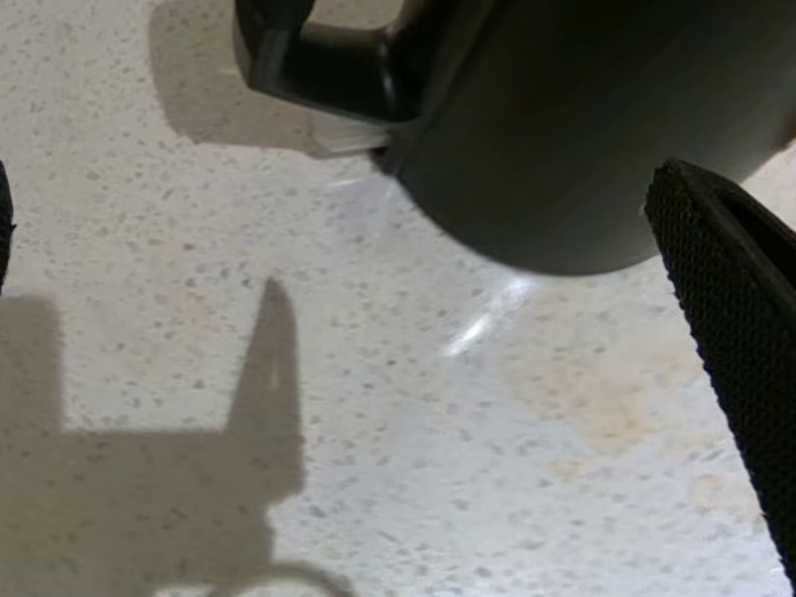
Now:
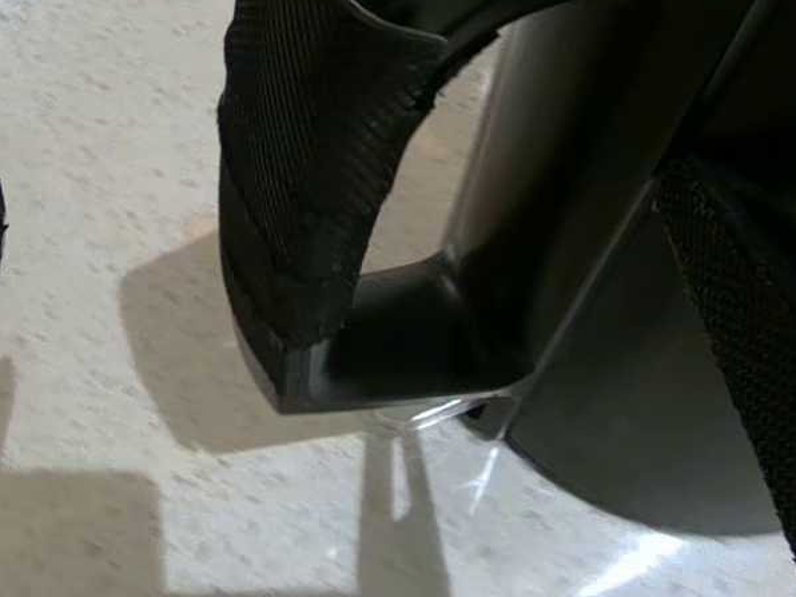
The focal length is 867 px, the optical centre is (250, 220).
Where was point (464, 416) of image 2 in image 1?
[372, 151]
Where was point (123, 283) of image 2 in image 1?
[153, 7]
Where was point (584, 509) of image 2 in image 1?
[432, 230]
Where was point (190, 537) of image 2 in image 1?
[162, 183]
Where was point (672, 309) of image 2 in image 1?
[499, 65]
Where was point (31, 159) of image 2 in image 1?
out of view
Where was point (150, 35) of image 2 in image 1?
out of view
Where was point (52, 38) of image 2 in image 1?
out of view
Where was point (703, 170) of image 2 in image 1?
out of view
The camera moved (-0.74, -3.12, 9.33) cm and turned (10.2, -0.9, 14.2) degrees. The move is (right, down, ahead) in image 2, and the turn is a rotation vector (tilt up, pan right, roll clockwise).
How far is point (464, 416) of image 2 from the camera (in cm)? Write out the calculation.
In image 1: (372, 151)
Lens distortion: small
With the camera's turn undone = (372, 151) rotated by (-10.2, 0.9, -14.2) degrees = (384, 275)
Disparity in y = 275 − 416 = -141 px
Pixels from centre = 275 − 220 = 55 px
Depth = (focal length × move down − pixels from centre × move ahead) / disparity = (867 × (-3.12) − 55 × 9.33) / (-141) = (-2705.04 − 513.15) / (-141) = -3218.19 / (-141) = 22.8 cm
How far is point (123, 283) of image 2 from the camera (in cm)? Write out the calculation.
In image 1: (153, 7)
Lens distortion: small
With the camera's turn undone = (153, 7) rotated by (-10.2, 0.9, -14.2) degrees = (140, 192)
Disparity in y = 192 − 283 = -91 px
Pixels from centre = 192 − 220 = -28 px
Depth = (focal length × move down − pixels from centre × move ahead) / disparity = (867 × (-3.12) − (-28) × 9.33) / (-91) = (-2705.04 − (-261.24)) / (-91) = -2443.8 / (-91) = 26.9 cm
